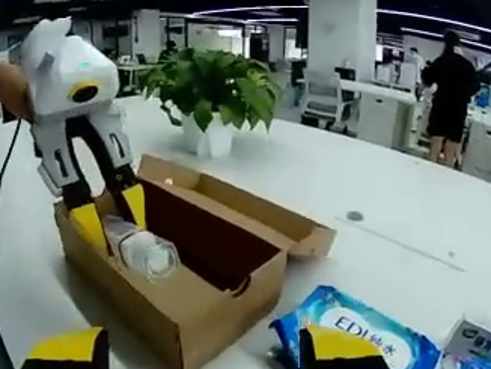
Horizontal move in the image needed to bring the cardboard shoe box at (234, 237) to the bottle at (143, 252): left.
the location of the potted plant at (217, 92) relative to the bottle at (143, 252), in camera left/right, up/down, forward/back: 8 cm to the right, 29 cm up and 54 cm forward
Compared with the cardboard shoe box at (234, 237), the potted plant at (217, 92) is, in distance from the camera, farther.
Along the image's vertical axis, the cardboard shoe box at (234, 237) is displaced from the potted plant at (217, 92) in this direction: down.
